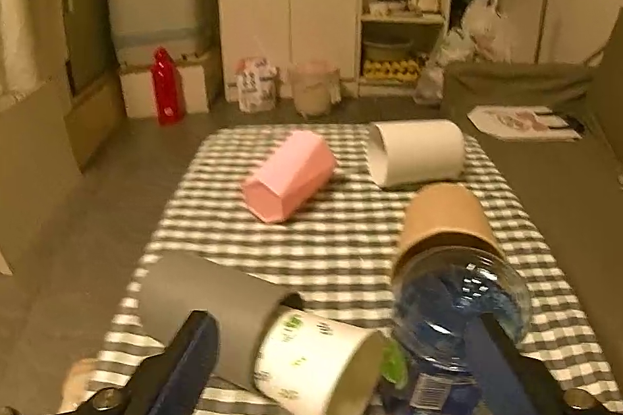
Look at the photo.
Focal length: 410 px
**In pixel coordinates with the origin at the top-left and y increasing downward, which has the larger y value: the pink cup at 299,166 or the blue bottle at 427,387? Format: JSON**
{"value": "the blue bottle"}

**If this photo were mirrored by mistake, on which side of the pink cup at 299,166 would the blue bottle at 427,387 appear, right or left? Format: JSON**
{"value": "left"}

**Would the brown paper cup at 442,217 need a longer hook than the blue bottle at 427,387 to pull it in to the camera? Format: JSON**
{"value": "yes"}

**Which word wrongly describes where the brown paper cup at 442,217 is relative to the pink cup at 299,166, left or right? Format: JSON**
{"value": "left"}

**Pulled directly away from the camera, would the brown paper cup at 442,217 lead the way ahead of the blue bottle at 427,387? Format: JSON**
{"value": "yes"}

